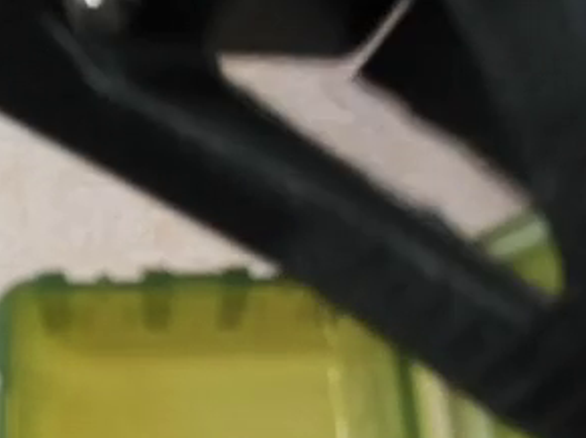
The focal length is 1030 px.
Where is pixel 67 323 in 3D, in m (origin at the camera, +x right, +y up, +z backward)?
(-0.020, -0.009, -0.090)

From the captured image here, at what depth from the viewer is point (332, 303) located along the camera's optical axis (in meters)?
0.088

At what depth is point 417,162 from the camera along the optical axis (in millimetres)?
363

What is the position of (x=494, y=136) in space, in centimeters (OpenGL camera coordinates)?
(2.7, 1.1, -14.1)

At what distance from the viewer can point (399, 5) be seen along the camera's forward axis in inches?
6.15

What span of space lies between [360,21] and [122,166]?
0.200ft

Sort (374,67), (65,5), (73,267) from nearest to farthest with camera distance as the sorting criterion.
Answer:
(65,5)
(374,67)
(73,267)

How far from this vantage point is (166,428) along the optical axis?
0.084m

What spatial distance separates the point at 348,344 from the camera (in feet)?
0.299

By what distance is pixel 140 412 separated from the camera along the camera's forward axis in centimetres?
8.4

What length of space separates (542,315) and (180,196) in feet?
0.114

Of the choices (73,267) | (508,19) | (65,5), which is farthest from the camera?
(73,267)

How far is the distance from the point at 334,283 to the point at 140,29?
32 mm

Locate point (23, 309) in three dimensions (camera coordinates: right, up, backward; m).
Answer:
(-0.024, -0.008, -0.089)

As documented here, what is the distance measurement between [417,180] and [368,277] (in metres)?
0.275

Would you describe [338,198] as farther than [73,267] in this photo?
No

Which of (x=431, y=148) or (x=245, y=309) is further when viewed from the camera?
(x=431, y=148)

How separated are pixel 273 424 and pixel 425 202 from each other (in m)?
0.246

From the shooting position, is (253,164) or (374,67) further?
(374,67)

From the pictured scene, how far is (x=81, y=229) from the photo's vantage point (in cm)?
35.5

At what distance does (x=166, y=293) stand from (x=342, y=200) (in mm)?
17

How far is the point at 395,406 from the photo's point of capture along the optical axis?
87 millimetres

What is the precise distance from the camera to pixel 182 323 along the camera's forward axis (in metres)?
0.090
